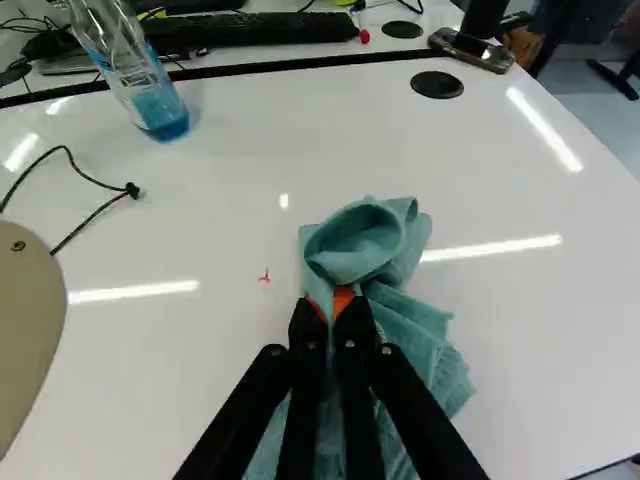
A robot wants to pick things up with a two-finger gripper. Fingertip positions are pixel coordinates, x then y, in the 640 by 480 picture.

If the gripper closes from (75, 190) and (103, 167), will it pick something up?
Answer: Yes

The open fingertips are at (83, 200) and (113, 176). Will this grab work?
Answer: Yes

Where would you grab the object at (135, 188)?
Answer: [[80, 188], [101, 172]]

